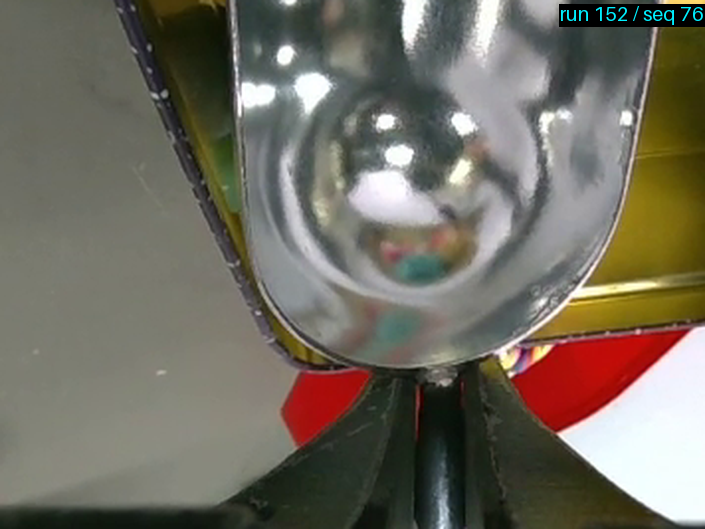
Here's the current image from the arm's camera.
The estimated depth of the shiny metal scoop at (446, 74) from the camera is 108 millimeters.
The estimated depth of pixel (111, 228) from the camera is 202 millimeters.
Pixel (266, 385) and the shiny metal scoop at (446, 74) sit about 236 millimeters from each other.
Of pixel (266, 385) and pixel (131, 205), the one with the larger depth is pixel (266, 385).
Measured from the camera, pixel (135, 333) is 247 millimeters away.
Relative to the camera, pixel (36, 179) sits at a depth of 177 millimeters.
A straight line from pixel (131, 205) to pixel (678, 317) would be 134 millimeters long.
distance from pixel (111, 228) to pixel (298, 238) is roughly 103 millimeters
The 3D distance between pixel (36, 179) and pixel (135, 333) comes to 80 millimeters.
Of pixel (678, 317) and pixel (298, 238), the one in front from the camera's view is pixel (298, 238).
